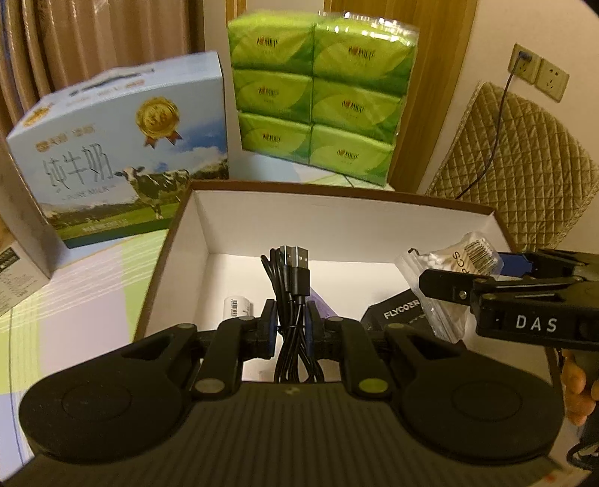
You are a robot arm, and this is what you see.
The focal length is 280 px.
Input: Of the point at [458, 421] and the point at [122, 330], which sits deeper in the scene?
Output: The point at [122, 330].
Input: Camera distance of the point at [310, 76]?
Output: 34.3cm.
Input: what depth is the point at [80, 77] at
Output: 72.1cm.
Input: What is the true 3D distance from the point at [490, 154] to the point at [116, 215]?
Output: 82.5cm.
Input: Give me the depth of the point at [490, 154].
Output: 57.9cm.
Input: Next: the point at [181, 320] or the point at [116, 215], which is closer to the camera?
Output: The point at [181, 320].
